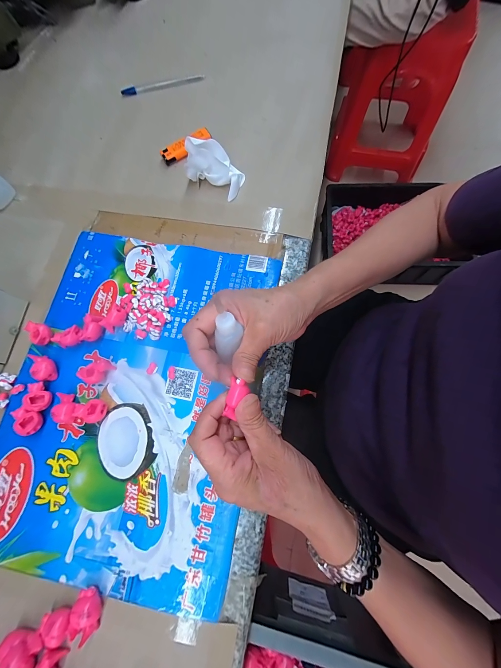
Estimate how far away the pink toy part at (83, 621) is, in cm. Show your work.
Edges: (91, 586), (79, 648)
True size across the view ≈ 5.9 cm
Size in the image = √((91 − 79)² + (648 − 586)²) = 63 px
Focal length ≈ 260 px
Distance = focal length × true size / size in the image = 260 × 5.9 / 63 = 24.3 cm
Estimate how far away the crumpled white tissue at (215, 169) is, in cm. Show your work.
Edges: (184, 146), (244, 180)
True size across the view ≈ 9.6 cm
Size in the image = √((244 − 184)² + (180 − 146)²) = 69 px
Distance = focal length × true size / size in the image = 260 × 9.6 / 69 = 36.2 cm
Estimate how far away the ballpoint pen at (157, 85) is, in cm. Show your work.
Edges: (120, 93), (203, 75)
True size across the view ≈ 14.6 cm
Size in the image = √((203 − 120)² + (93 − 75)²) = 85 px
Distance = focal length × true size / size in the image = 260 × 14.6 / 85 = 44.7 cm
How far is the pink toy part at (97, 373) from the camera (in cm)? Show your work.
Edges: (80, 379), (112, 363)
True size across the view ≈ 4.3 cm
Size in the image = √((112 − 80)² + (379 − 363)²) = 36 px
Distance = focal length × true size / size in the image = 260 × 4.3 / 36 = 31.1 cm
